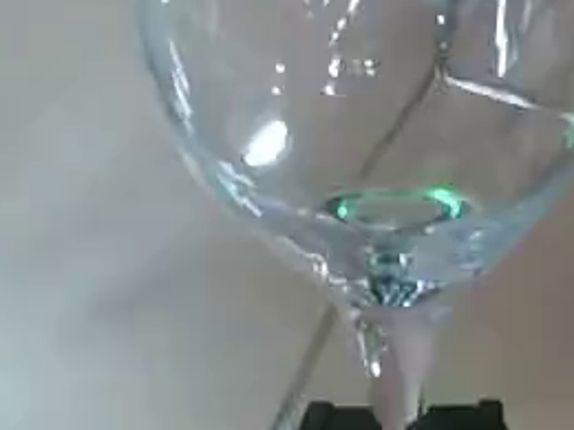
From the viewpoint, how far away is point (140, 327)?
0.914 meters

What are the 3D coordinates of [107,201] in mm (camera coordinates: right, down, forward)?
(-140, -12, 729)

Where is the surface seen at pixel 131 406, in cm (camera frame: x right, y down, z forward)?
(-18.9, 24.1, 114.7)

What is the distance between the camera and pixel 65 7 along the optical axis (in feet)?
1.807

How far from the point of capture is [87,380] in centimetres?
112.0

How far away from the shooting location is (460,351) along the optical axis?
70.1 cm

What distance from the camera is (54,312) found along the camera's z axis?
974 mm

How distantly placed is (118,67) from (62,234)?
0.276 meters

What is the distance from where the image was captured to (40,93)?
0.641m

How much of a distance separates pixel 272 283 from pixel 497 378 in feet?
0.675

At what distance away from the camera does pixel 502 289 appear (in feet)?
1.972

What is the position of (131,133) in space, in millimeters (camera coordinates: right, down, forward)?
(-106, -58, 633)

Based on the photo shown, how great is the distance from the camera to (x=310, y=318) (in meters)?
0.758

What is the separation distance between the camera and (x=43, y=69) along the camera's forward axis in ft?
2.016
